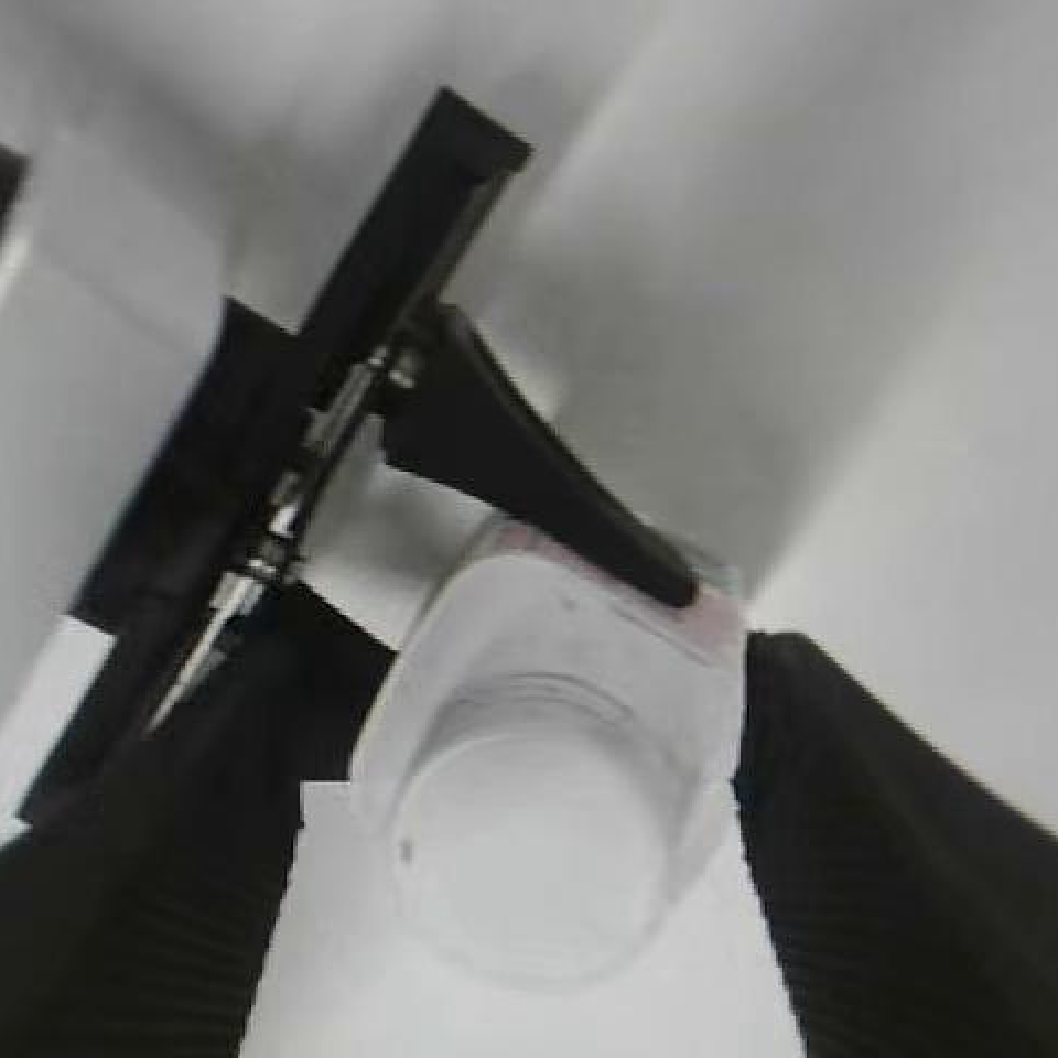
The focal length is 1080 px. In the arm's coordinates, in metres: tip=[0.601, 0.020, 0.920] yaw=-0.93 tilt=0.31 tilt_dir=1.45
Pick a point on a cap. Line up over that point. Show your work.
Cap: at (541, 847)
Going straight down, the gripper lands at: (587, 583)
Offset right in the picture ≈ -0.001 m
Offset up in the picture ≈ -0.027 m
Picture right, in the arm's axes = (cos(yaw), sin(yaw)) = (cos(-0.93), sin(-0.93)) = (0.598, -0.802)
Picture up, in the arm's axes = (-sin(yaw), cos(yaw)) = (0.802, 0.598)
Move = offset right × picture right + offset up × picture up = -0.001 × (0.598, -0.802) + (-0.027) × (0.802, 0.598) = (-0.022, -0.015) m
Target = tip + move = (0.601, 0.020) + (-0.022, -0.015) = (0.579, 0.005) m
Length of the move = √((-0.022)² + (-0.015)²) = 0.027 m
Lined up already (within 0.02 m)? 0.027 ≥ 0.02, so no
